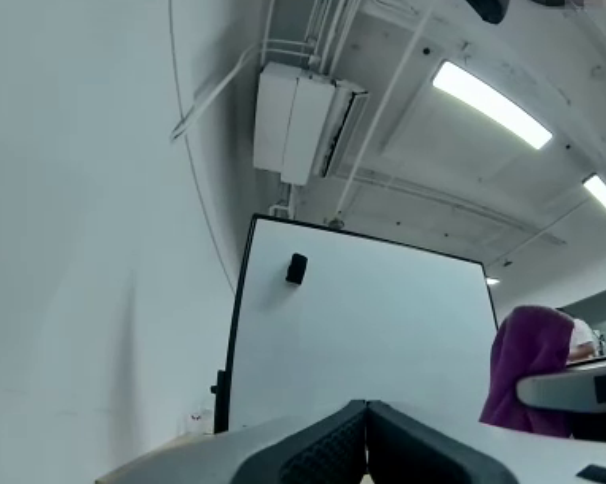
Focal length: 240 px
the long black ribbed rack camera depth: Not in the image.
